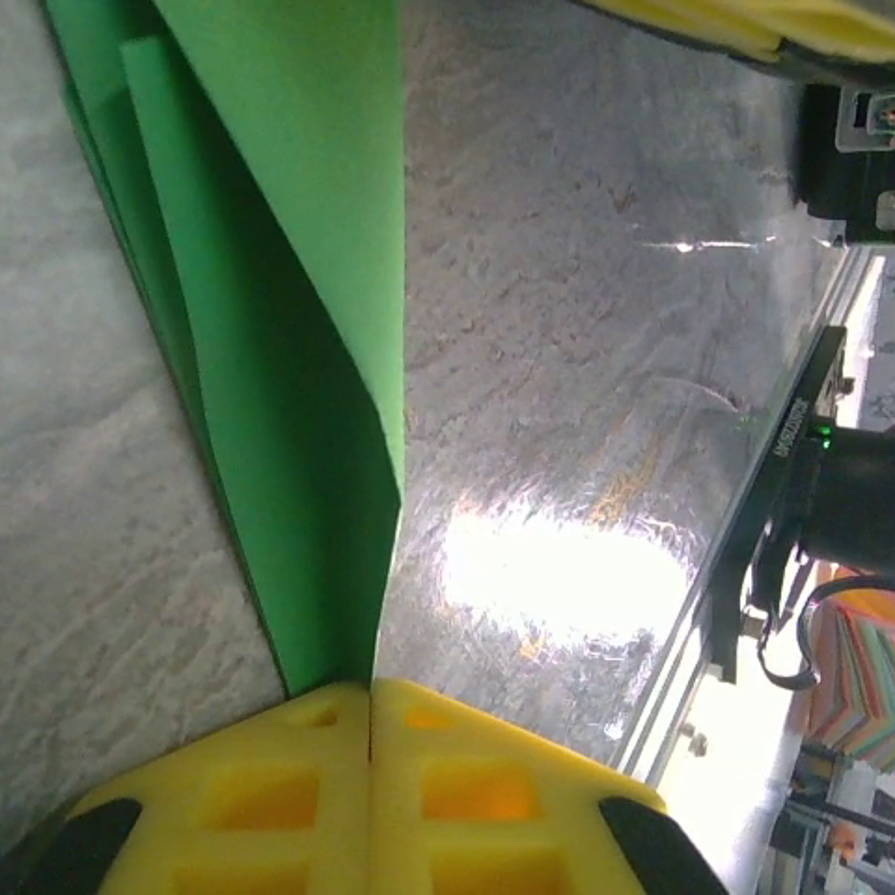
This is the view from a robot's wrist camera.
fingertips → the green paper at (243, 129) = 70 mm
